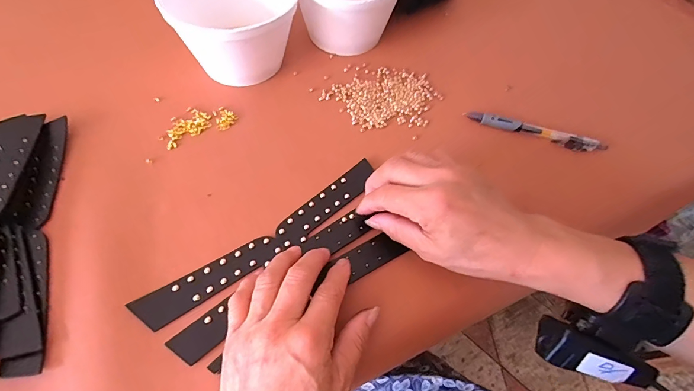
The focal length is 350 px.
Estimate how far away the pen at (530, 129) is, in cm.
36.5
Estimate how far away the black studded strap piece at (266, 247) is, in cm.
29.0
